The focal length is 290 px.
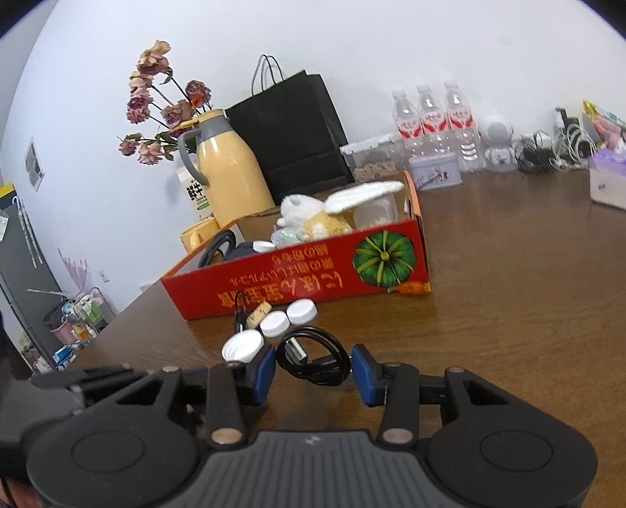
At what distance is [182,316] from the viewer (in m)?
0.405

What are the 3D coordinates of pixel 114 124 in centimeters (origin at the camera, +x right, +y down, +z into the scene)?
(-83.2, -65.9, 86.5)

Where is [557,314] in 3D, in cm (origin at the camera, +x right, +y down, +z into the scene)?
(19.1, 2.5, 16.9)

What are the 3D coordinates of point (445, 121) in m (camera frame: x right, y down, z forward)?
(0.295, -0.360, 0.531)

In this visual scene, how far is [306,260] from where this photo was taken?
28.2 centimetres

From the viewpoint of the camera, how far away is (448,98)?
51.9cm

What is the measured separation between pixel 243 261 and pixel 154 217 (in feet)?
3.242

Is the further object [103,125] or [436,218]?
[103,125]

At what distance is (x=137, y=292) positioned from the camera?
1.404 meters

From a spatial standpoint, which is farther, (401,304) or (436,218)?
(436,218)

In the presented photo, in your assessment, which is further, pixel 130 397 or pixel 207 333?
pixel 207 333

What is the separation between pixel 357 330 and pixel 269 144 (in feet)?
1.859

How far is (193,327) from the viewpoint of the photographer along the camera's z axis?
1.195 feet

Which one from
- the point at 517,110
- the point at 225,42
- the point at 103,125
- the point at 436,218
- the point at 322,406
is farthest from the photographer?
the point at 103,125

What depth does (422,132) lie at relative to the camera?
563 mm

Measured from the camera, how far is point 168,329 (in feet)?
1.276

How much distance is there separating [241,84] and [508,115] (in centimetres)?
70.7

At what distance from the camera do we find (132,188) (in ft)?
3.340

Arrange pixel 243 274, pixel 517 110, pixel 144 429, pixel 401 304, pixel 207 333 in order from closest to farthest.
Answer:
pixel 144 429 → pixel 401 304 → pixel 243 274 → pixel 207 333 → pixel 517 110

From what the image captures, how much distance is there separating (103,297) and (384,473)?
6.885 ft

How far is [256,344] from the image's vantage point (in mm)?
253

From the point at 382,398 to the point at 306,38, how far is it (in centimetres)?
80.2

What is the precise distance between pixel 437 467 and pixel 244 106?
76.6cm
